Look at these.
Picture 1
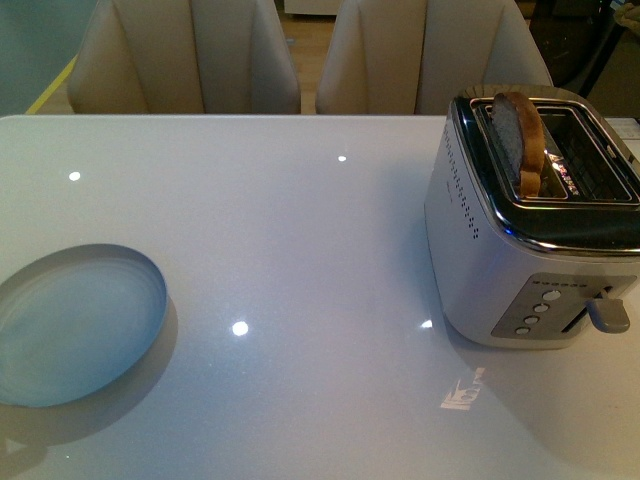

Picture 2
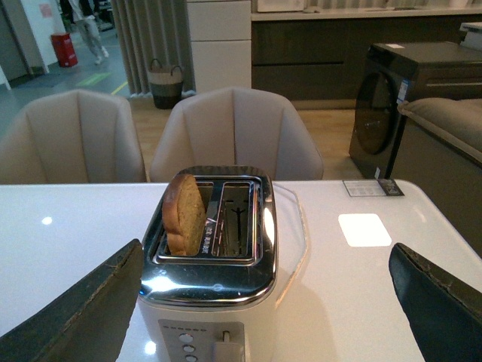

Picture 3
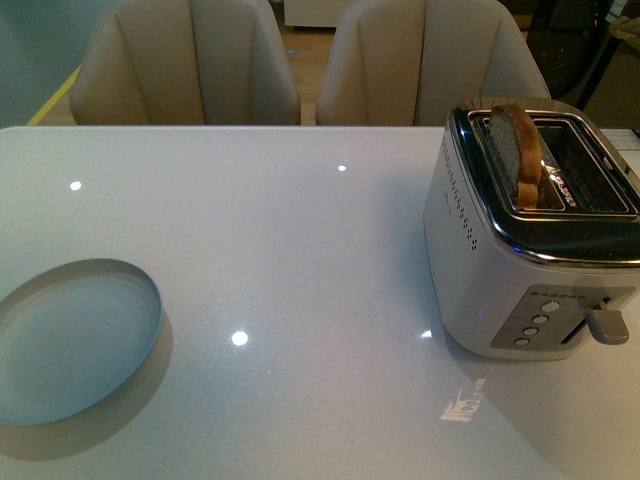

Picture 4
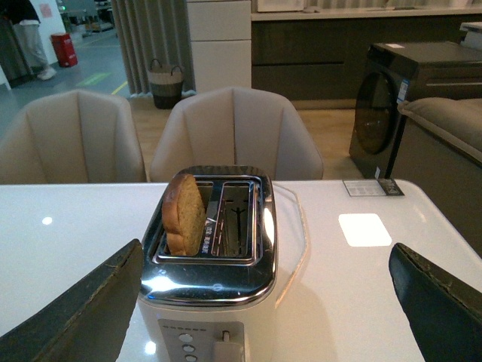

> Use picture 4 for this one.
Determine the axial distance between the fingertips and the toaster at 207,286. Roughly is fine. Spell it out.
one hundred seventeen millimetres
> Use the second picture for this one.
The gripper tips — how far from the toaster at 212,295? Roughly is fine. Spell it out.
one hundred ninety-two millimetres
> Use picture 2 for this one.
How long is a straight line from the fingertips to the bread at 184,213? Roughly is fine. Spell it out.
two hundred fifty-five millimetres
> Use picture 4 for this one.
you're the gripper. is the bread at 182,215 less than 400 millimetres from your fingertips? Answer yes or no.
yes
